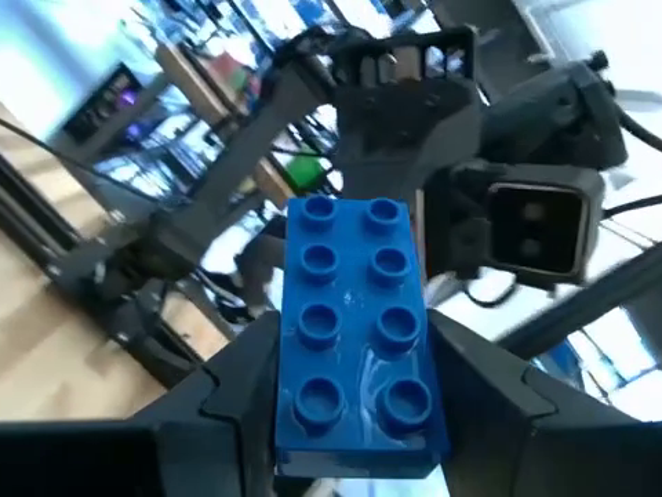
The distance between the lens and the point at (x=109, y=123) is 176.8 cm.
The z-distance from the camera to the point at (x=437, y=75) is 19.7 cm.
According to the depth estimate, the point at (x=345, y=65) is 20.1 cm from the camera.
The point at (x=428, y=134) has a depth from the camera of 17.8 cm.
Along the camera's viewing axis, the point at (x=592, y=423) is 5.7 cm out.
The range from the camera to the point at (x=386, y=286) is 10.5 cm.
